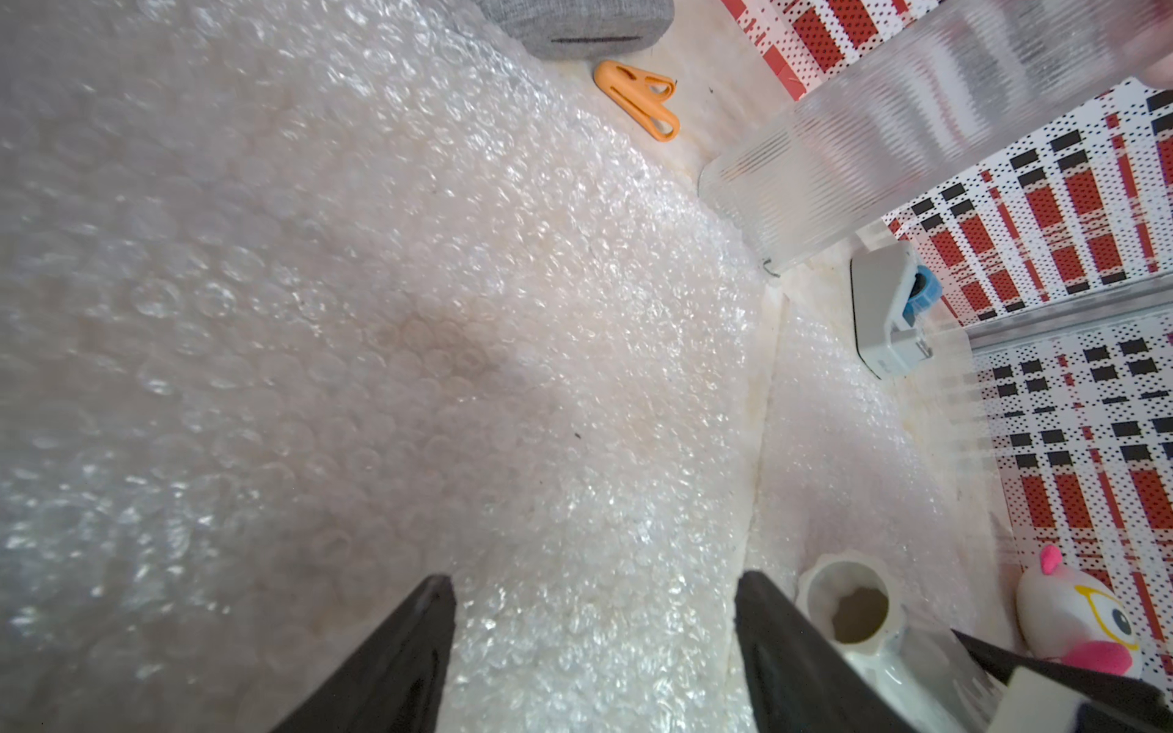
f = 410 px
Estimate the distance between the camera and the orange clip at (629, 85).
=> 9.3 inches.
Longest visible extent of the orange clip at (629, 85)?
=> 2.1 inches.
